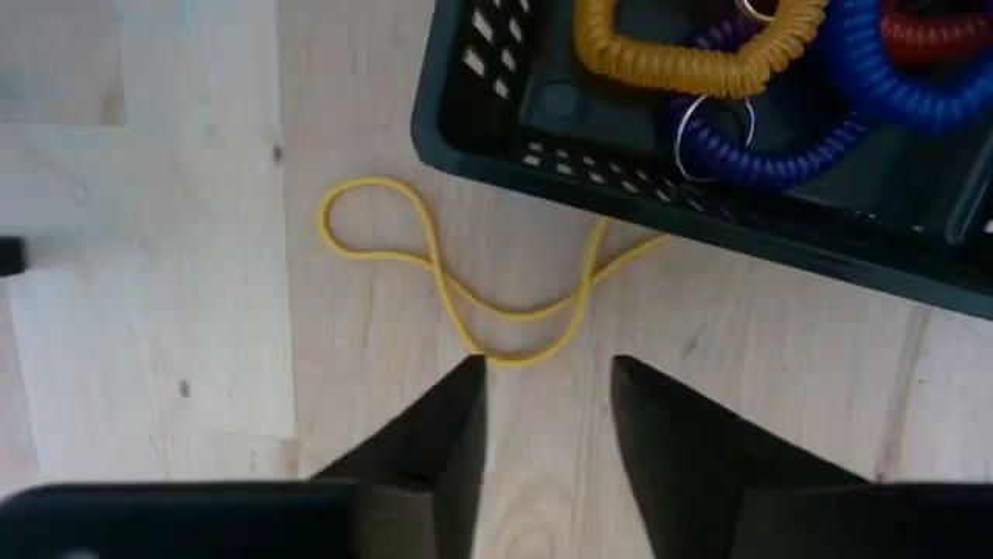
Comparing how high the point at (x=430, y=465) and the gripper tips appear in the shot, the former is lower.
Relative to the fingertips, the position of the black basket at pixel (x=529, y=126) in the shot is higher.
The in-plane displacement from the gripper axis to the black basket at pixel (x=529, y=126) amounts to 2 millimeters left and 49 millimeters up.
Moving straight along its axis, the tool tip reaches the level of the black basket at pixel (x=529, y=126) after 46 millimeters.
